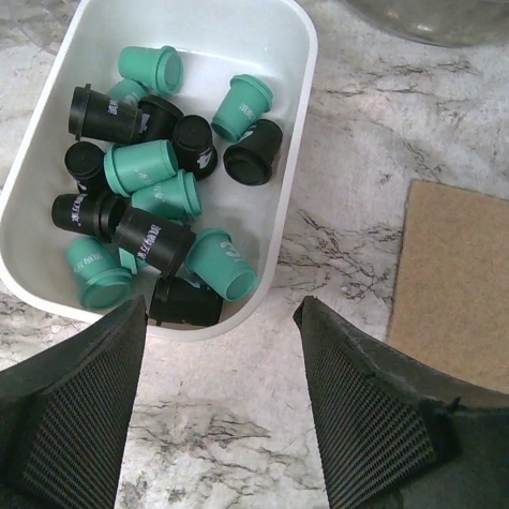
Do we move right or left to line up with the olive-brown cloth at (474, 254)?
Right

Along the approach direction, how far is the olive-brown cloth at (474, 254) past the fingertips? Give it in m.
0.113 m

